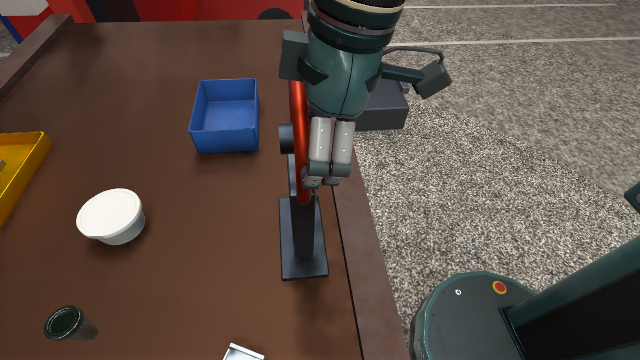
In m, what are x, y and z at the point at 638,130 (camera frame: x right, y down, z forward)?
(2.193, -0.341, 2.070)

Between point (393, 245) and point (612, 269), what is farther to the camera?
point (393, 245)

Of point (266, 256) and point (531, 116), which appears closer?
point (266, 256)

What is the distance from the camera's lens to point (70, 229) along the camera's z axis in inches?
20.36

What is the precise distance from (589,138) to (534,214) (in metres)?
0.894

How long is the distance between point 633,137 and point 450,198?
149.3 cm

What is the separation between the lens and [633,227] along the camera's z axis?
1.567m

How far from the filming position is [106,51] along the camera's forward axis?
88.8cm

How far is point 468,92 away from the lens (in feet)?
7.521

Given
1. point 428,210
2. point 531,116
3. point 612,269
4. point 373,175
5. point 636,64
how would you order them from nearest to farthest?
1. point 612,269
2. point 428,210
3. point 373,175
4. point 531,116
5. point 636,64

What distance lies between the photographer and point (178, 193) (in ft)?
1.877

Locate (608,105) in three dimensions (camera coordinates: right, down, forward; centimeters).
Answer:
(215.3, -55.6, 224.4)

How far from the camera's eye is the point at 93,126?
0.682m

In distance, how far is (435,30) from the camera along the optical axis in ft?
9.649

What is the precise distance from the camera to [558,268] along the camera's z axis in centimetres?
140.9

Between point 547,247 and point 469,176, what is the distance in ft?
1.676

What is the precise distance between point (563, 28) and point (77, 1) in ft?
13.110

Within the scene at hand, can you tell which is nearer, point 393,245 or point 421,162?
point 393,245

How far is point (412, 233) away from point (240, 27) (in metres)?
1.176

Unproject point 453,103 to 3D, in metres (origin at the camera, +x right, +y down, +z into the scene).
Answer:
(0.976, -0.559, 2.198)

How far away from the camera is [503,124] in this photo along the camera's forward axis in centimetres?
206.4

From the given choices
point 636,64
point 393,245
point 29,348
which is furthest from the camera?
point 636,64

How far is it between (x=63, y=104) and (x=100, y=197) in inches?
15.74
